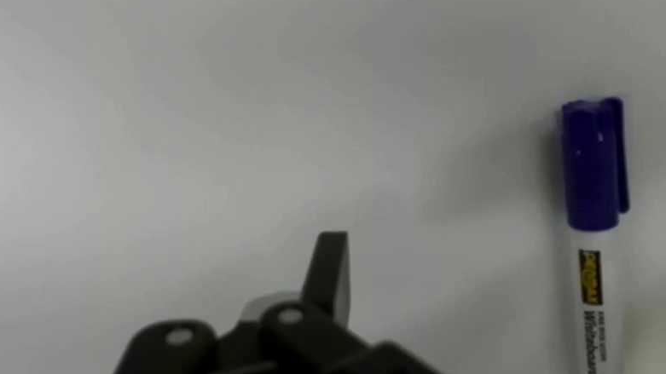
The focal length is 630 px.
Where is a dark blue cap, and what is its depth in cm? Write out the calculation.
Location: (594, 164)
Edge pixels: (590, 102), (598, 231)
Apparent size = √((598 − 590)² + (231 − 102)²) = 129 px
Actual size ≈ 3.9 cm
Depth = focal length × actual size ÷ apparent size = 630 × 3.9 ÷ 129 = 19.0 cm
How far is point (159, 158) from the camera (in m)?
0.189
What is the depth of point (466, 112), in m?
0.188
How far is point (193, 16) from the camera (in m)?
0.175
